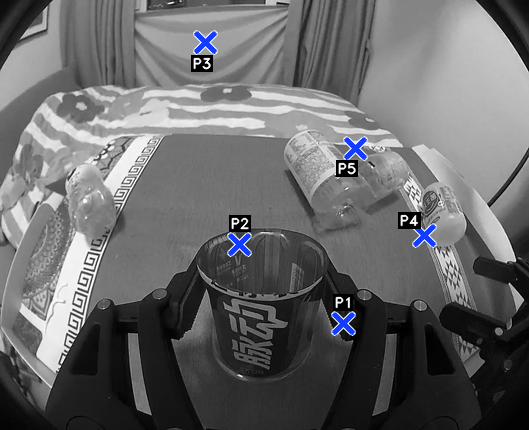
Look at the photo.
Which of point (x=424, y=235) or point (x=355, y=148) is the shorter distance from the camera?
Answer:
Point (x=424, y=235).
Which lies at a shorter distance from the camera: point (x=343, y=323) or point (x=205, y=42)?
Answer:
Point (x=343, y=323).
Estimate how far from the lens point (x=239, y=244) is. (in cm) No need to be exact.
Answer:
11 centimeters.
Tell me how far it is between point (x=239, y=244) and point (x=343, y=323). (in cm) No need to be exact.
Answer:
7 centimeters.
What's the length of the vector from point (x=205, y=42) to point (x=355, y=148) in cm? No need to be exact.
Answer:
135 centimeters.
